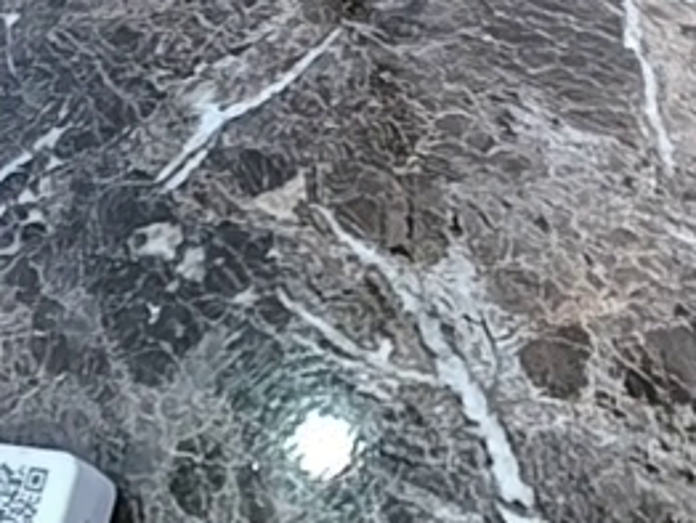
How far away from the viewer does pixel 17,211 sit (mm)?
266 mm
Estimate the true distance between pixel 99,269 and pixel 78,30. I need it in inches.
4.3 in
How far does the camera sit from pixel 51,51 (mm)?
305 mm
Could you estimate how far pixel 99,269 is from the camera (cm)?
24.3 cm
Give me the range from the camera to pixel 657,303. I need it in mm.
192 mm
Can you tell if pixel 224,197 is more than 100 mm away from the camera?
Yes
